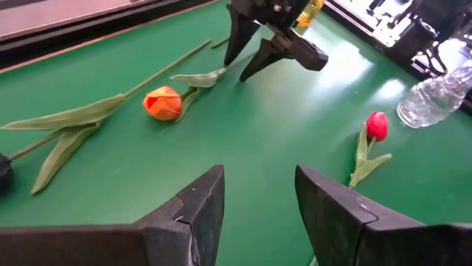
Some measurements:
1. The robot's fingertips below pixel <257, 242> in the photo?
No.
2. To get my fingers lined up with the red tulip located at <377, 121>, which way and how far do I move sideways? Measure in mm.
About 200mm to the right.
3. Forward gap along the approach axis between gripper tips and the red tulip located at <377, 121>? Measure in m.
Roughly 0.250m.
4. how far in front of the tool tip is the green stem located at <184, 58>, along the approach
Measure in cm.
Approximately 25.3cm.
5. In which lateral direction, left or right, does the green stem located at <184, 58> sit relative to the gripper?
left
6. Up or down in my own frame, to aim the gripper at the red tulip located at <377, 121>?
Go down.
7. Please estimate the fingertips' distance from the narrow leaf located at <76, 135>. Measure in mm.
Looks like 194mm.
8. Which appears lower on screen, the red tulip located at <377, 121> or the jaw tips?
The jaw tips are lower in the image.
